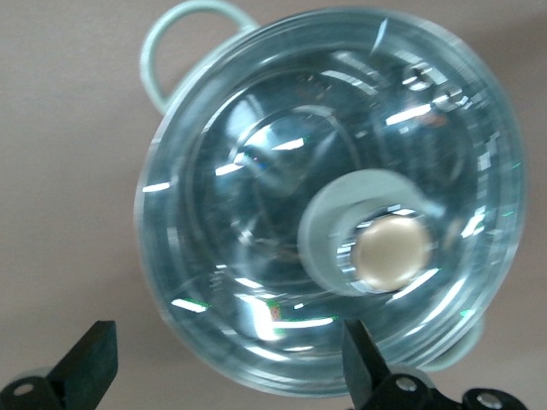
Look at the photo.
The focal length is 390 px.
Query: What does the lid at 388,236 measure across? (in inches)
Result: I'd estimate 9.6 inches.
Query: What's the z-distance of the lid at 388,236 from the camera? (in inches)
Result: I'd estimate 6.9 inches.
